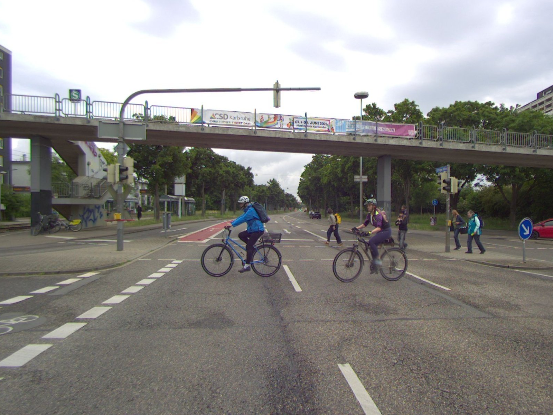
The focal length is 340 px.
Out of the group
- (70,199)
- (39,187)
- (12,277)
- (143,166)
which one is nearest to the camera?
(12,277)

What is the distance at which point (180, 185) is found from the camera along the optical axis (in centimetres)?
4181

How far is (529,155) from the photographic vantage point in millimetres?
21813

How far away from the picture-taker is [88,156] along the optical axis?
25.0 meters

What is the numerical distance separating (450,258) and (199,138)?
14372 millimetres

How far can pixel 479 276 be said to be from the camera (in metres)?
7.70

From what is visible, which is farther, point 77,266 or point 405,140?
point 405,140

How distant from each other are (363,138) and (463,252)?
9241 mm

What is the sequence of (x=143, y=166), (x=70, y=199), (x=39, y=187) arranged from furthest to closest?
(x=143, y=166), (x=70, y=199), (x=39, y=187)

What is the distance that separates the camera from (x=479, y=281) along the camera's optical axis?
23.8 feet

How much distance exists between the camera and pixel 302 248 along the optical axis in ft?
41.3

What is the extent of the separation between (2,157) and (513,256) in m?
75.6

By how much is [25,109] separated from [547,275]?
2216 centimetres

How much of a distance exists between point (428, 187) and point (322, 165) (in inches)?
870

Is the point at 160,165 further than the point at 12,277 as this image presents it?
Yes

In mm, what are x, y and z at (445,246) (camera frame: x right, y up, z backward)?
(6763, -1510, -13312)

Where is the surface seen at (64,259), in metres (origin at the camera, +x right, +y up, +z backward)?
(-5.50, -1.30, -9.09)

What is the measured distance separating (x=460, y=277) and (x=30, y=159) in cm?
2093

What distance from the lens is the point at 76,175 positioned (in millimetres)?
23733

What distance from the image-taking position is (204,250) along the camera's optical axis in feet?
38.4

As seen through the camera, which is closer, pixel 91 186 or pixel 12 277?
pixel 12 277

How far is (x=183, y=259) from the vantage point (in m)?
9.73

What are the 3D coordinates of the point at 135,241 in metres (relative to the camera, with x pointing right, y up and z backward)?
(-5.61, -1.30, -13.87)
